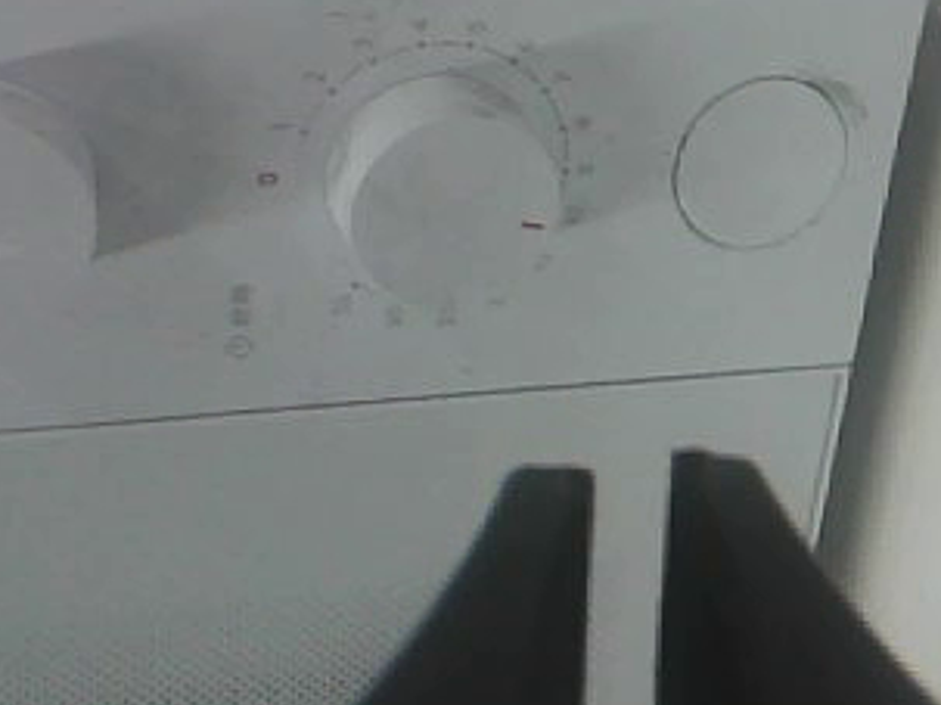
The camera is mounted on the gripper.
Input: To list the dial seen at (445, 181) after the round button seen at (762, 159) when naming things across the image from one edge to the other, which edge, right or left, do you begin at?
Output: right
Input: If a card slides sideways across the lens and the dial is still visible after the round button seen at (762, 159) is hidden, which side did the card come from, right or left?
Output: right
